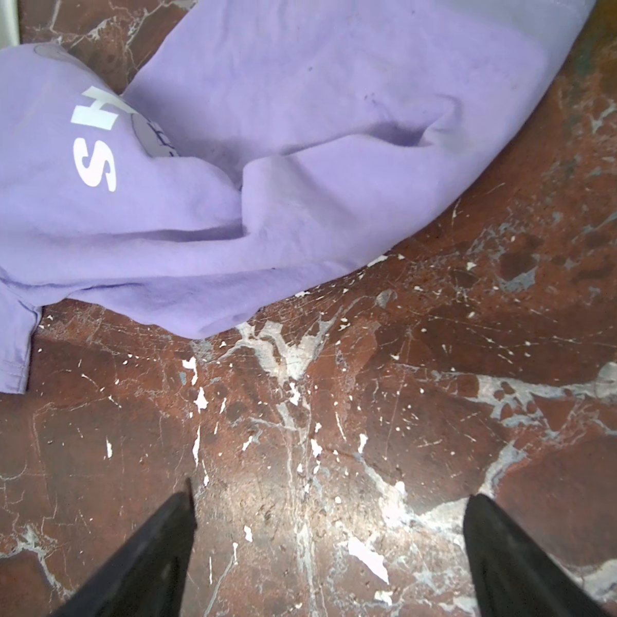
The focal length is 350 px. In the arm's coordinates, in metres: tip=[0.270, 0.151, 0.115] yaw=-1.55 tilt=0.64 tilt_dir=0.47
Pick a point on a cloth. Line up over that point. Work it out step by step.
Cloth: pixel (332, 114)
Going straight down, the gripper lands at: (378, 425)
Gap right in the image ≈ -0.025 m
Gap up in the image ≈ 0.176 m
Image right, in the arm's axes = (cos(yaw), sin(yaw)) = (cos(-1.55), sin(-1.55)) = (0.021, -1.000)
Image up, in the arm's axes = (-sin(yaw), cos(yaw)) = (1.000, 0.021)
Move = gap right * image right + gap up * image up = -0.025 * (0.021, -1.000) + 0.176 * (1.000, 0.021) = (0.175, 0.029) m
Target = tip + move = (0.270, 0.151) + (0.175, 0.029) = (0.445, 0.180) m
Length of the move = sqrt(0.175^2 + 0.029^2) = 0.177 m
Already lined up (within 0.02 m)? 0.177 >= 0.02, so no
